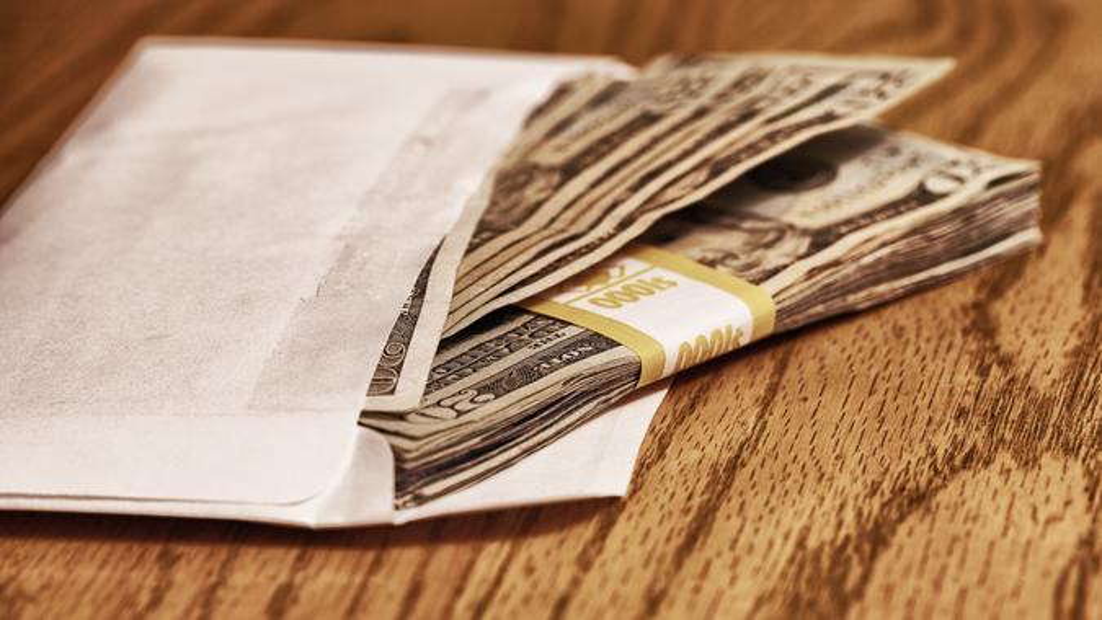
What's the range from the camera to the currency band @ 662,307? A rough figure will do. 0.37 m
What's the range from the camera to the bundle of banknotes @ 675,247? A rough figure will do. 0.39 m
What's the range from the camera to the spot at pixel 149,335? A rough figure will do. 0.36 m
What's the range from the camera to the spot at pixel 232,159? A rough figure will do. 0.43 m
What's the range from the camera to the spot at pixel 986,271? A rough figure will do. 0.40 m
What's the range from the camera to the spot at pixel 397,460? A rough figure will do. 0.33 m
